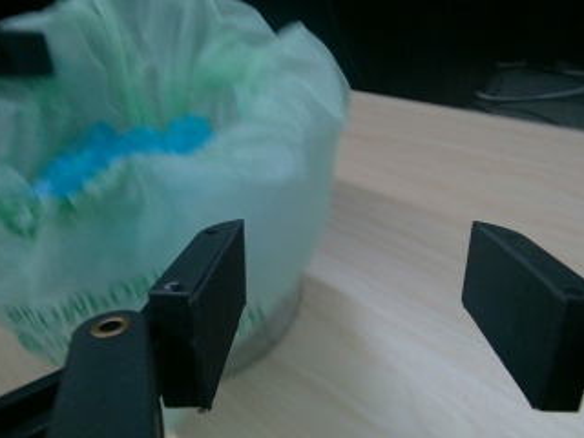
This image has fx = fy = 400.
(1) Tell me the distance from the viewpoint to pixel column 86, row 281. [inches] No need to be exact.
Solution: Roughly 6 in.
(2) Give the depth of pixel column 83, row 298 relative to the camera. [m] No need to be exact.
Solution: Roughly 0.17 m.
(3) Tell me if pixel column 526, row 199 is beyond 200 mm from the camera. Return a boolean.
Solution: True
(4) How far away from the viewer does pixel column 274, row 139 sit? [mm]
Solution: Roughly 178 mm.
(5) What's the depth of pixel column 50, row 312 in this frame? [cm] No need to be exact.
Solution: Roughly 17 cm.
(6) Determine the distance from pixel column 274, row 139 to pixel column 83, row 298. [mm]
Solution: Roughly 103 mm.
